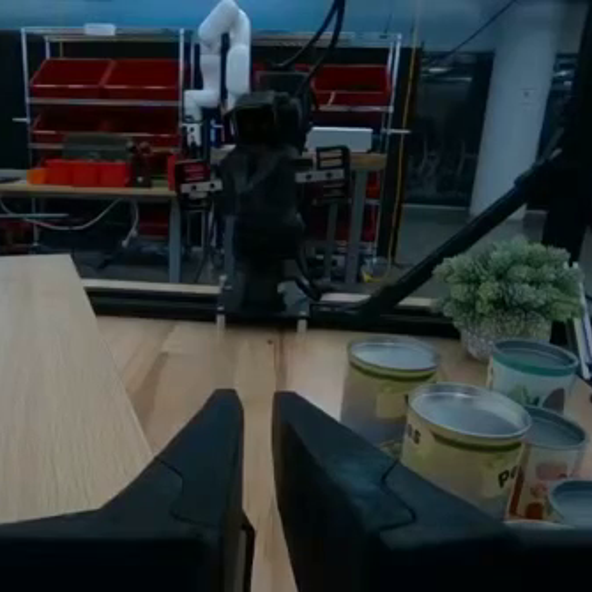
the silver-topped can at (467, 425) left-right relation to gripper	right
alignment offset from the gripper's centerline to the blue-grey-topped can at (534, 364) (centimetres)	right: 24, down: 13
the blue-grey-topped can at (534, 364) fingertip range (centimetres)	42
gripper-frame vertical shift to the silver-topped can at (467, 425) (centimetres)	down: 11
